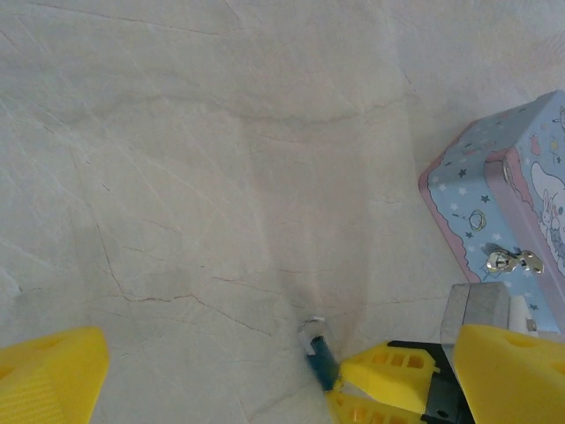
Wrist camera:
> How far should I advance the hand so its fingertips are level with the pale blue rectangular cartoon tin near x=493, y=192 (m)? Number only.
0.161
> How far should the hand move laterally to line up with the pale blue rectangular cartoon tin (m)? Number only. Count right as positive.
0.155
